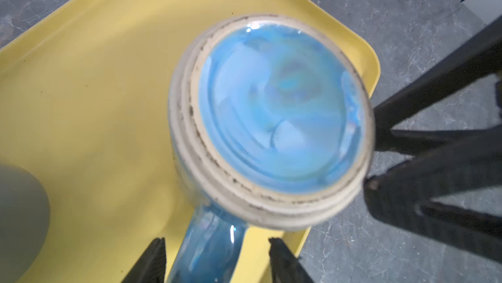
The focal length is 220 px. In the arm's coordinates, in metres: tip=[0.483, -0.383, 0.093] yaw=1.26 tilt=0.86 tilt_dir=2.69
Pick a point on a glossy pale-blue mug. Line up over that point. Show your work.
Glossy pale-blue mug: pixel (270, 118)
Spot straight below the gripper: (216, 249)
Offset right in the image ≈ 0.015 m
Offset up in the image ≈ 0.045 m
Image right, in the arm's axes = (cos(yaw), sin(yaw)) = (cos(1.26), sin(1.26)) = (0.306, 0.952)
Image up, in the arm's axes = (-sin(yaw), cos(yaw)) = (-0.952, 0.306)
Move = offset right × image right + offset up × image up = 0.015 × (0.306, 0.952) + 0.045 × (-0.952, 0.306) = (-0.038, 0.028) m
Target = tip + move = (0.483, -0.383) + (-0.038, 0.028) = (0.445, -0.355) m
Length of the move = √((-0.038)² + 0.028²) = 0.047 m
Lined up before the move (within 0.02 m)? 0.047 ≥ 0.02, so no
